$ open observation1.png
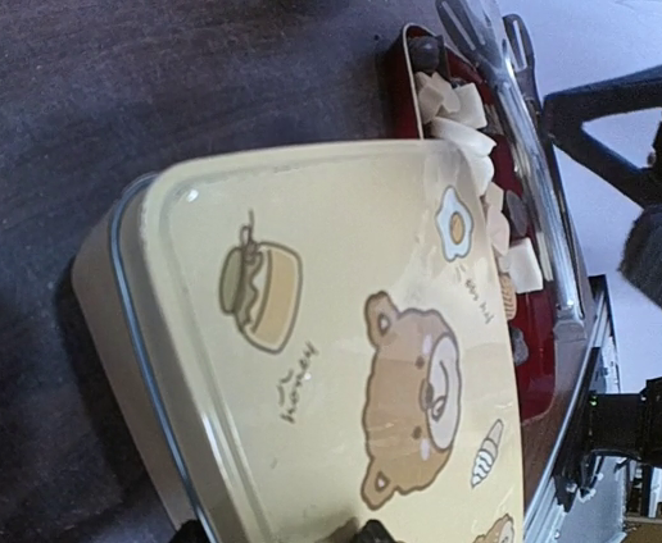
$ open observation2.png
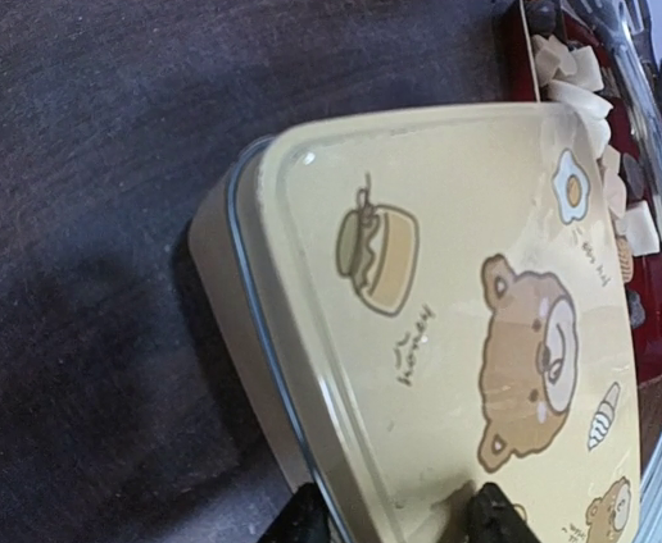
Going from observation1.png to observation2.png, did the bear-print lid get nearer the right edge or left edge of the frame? Right edge.
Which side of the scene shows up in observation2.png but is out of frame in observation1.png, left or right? Left.
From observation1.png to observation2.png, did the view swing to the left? Yes.
